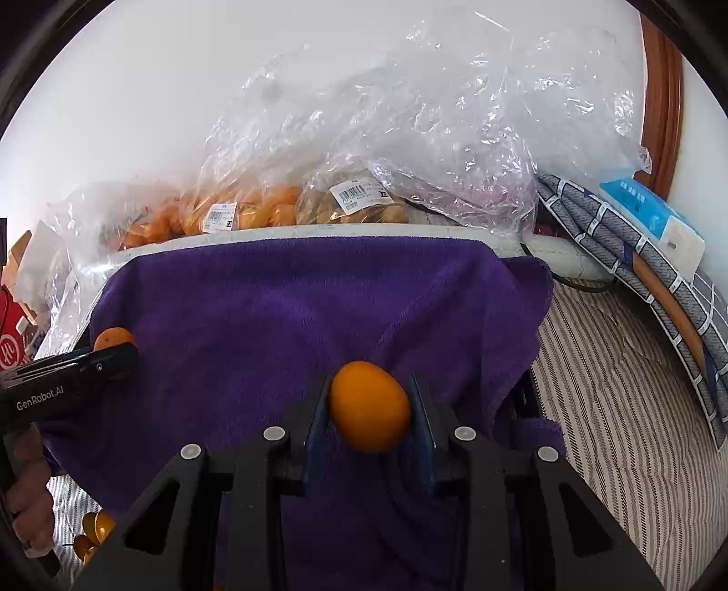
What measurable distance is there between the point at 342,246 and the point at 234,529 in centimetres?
17.9

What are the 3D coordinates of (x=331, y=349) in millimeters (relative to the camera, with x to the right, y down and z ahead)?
(-22, 22, 156)

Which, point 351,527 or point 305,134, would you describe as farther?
point 305,134

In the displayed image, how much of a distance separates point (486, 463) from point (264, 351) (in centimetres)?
14.2

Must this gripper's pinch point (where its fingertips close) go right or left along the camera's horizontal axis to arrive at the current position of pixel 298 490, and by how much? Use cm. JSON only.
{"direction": "left", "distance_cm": 2.0}

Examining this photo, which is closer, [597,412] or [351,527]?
[351,527]

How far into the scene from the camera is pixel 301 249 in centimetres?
19.7

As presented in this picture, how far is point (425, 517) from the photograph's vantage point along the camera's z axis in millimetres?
93

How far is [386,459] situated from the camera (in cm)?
11.3

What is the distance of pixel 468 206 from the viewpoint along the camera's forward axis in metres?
0.194

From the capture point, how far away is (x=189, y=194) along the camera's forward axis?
305mm

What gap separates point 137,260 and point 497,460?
0.315 m

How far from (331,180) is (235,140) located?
15.5cm

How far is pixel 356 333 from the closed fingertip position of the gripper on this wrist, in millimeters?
43

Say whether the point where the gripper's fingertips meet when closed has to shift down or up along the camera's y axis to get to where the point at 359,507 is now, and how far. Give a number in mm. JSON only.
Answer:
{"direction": "down", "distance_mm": 51}

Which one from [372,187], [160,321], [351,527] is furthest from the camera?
[372,187]

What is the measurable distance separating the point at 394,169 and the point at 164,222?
30.6 cm

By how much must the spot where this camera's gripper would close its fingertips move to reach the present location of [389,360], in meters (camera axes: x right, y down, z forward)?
(0.009, -0.009, 0.021)

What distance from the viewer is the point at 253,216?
0.249m

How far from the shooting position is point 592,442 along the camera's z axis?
0.110m

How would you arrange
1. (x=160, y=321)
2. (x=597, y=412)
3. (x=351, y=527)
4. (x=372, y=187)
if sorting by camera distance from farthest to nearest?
(x=372, y=187)
(x=160, y=321)
(x=597, y=412)
(x=351, y=527)

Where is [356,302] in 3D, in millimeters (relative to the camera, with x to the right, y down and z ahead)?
(-8, -5, 183)

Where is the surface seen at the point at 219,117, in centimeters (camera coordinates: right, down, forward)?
(-19.3, -24.7, 26.0)

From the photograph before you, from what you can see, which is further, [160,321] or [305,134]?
[305,134]

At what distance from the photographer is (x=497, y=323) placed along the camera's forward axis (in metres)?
0.138

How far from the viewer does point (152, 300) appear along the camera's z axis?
20.1 centimetres

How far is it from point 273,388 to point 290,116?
286mm
